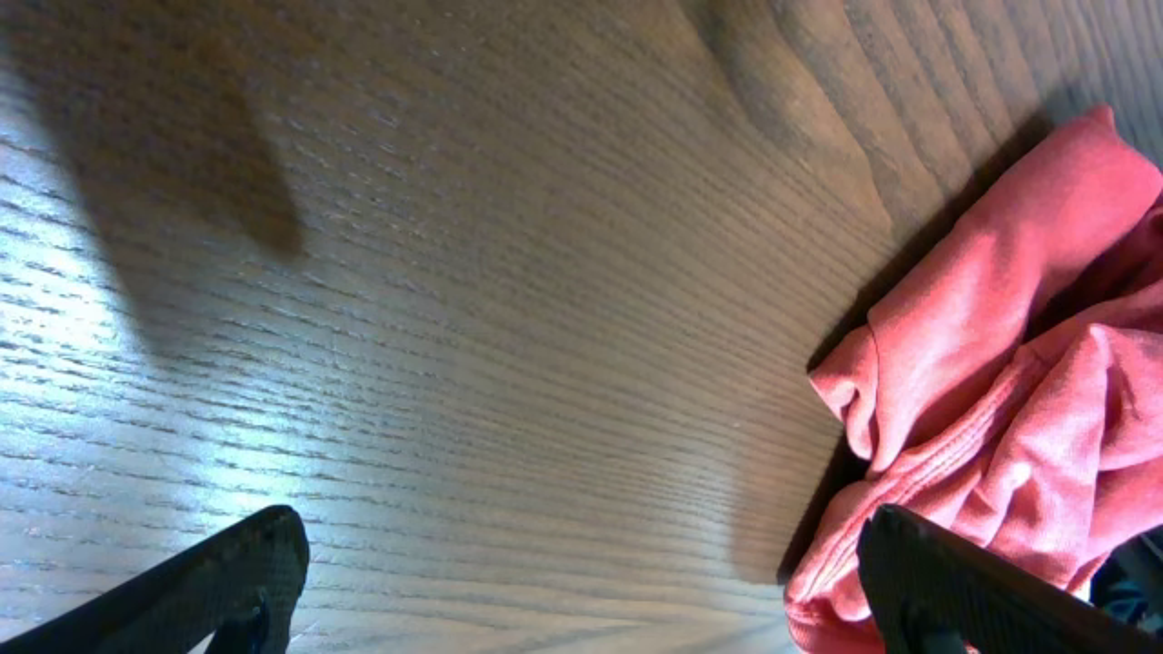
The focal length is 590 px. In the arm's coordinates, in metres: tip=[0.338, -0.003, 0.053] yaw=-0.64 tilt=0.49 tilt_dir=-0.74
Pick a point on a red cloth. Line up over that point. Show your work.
Red cloth: at (1003, 420)
Spot straight below the gripper: (457, 349)
Error right in the picture ≈ 0.201 m
Error up in the picture ≈ -0.065 m
Picture right, in the arm's axes = (cos(yaw), sin(yaw)) = (cos(-0.64), sin(-0.64)) = (0.802, -0.597)
Picture up, in the arm's axes = (-sin(yaw), cos(yaw)) = (0.597, 0.802)
Move = error right · picture right + error up · picture up = 0.201 · (0.802, -0.597) + (-0.065) · (0.597, 0.802) = (0.122, -0.172) m
New position = tip + move = (0.338, -0.003) + (0.122, -0.172) = (0.460, -0.175) m
Length of the move = √(0.122² + (-0.172)²) = 0.211 m
Lined up to begin with (within 0.02 m)? 0.211 ≥ 0.02, so no
